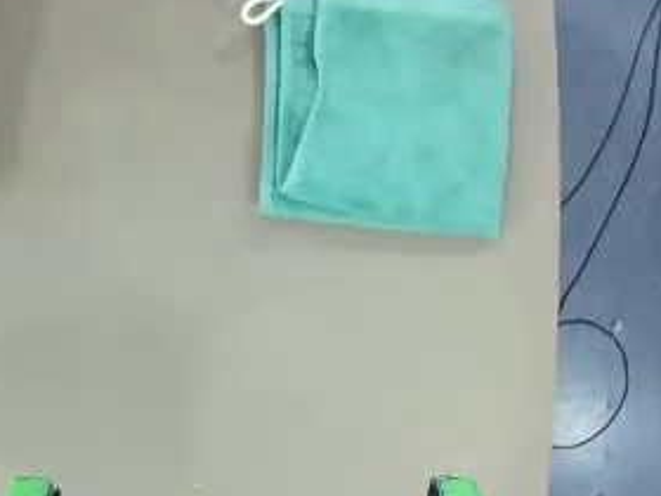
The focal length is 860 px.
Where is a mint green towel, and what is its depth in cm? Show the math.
Pixel: (388, 76)
Opposite edges: (266, 102), (509, 114)
Span in the image = sqrt((509 - 266)^2 + (114 - 102)^2) = 243 px
Physical span ≈ 17.6 cm
Depth = focal length * physical span / span in the image = 860 * 17.6 / 243 = 62.3 cm
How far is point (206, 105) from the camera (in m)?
0.632
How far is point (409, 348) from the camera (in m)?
0.626
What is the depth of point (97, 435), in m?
0.656
